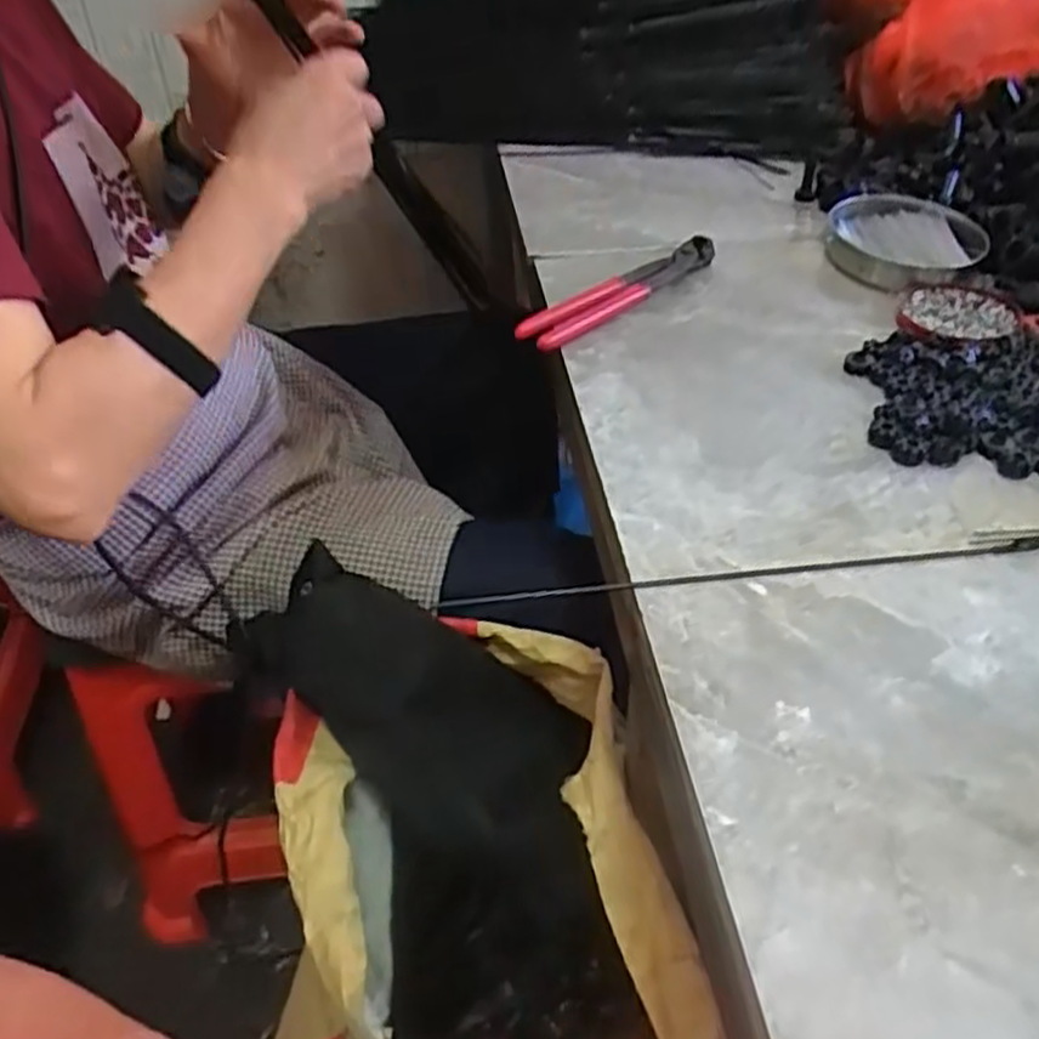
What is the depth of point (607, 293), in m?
0.67
